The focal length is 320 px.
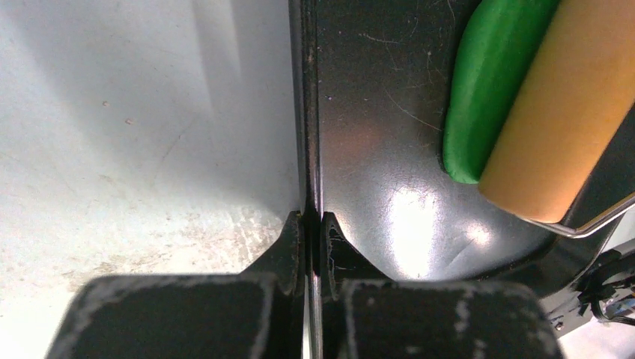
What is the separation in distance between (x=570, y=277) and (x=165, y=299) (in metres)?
0.345

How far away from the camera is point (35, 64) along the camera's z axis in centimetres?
9.1

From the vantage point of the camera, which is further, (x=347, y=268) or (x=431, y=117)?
(x=431, y=117)

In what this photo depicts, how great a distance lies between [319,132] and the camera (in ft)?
0.440

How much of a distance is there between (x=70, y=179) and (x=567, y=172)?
0.654 feet

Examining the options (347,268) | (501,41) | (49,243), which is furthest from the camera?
(501,41)

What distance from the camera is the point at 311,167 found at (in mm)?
125

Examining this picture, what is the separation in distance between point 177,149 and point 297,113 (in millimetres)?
46

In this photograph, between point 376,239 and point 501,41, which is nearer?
point 501,41

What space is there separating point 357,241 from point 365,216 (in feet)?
0.052

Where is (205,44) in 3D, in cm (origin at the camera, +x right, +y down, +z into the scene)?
(-3.7, -4.4, 10.4)

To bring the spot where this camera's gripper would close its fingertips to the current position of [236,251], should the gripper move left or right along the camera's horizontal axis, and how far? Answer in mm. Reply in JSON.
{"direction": "left", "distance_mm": 37}

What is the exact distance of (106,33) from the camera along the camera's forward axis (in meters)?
0.093

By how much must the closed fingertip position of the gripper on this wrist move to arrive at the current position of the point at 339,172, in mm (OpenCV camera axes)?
(12, -21, 0)

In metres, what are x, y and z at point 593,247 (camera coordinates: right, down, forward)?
(0.231, 0.057, 0.269)

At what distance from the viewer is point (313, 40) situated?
113mm

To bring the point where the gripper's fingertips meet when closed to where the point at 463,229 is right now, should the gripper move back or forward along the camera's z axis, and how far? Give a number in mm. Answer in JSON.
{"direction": "forward", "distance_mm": 60}

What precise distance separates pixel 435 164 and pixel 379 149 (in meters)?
0.040

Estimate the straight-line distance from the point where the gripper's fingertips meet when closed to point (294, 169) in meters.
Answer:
0.026

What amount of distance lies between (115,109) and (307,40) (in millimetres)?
67

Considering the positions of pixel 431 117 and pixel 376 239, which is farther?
pixel 376 239

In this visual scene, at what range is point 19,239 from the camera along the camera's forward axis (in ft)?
0.368

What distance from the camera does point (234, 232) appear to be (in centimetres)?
14.4

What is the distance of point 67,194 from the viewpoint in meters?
0.111

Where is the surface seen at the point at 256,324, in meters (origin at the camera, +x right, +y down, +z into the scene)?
(-0.006, 0.015, 0.033)

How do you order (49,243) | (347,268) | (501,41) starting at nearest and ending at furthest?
1. (347,268)
2. (49,243)
3. (501,41)

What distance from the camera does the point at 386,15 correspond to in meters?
0.122
